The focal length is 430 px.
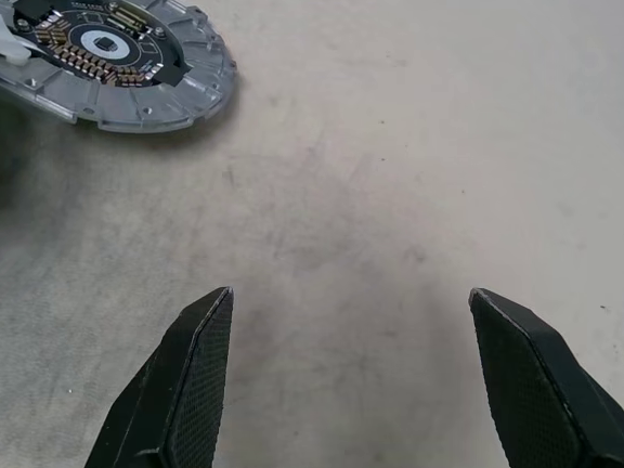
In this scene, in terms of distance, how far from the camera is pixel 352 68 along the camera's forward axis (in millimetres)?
198

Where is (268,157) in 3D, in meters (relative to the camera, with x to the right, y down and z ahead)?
(-0.016, -0.028, 0.157)

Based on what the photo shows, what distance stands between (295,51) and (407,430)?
0.516 feet

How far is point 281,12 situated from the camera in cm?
19.9

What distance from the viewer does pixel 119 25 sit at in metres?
0.15

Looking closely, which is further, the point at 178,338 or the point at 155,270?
the point at 155,270

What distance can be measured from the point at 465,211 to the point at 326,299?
0.251 ft

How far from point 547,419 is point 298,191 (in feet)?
0.35

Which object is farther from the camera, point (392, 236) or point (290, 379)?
point (392, 236)

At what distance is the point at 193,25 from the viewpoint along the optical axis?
0.17 meters

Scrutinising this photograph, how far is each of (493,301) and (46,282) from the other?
0.11 m

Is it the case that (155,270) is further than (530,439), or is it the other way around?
(155,270)

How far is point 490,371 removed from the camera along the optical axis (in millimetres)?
93

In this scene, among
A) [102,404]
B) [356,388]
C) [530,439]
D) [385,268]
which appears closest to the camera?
[530,439]

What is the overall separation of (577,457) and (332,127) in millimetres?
141

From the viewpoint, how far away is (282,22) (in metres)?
0.20

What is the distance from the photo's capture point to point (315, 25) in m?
0.20

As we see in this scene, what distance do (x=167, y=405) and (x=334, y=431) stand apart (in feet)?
0.22

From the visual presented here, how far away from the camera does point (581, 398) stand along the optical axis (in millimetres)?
67

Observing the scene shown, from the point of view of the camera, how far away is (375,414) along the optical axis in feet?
0.41

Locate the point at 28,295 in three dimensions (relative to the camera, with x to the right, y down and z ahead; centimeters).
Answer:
(-7.4, 1.6, 10.8)

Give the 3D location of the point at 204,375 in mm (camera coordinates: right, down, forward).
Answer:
(-20, 26, 77)

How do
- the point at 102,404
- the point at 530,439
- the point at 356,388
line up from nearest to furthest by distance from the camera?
the point at 530,439 < the point at 102,404 < the point at 356,388
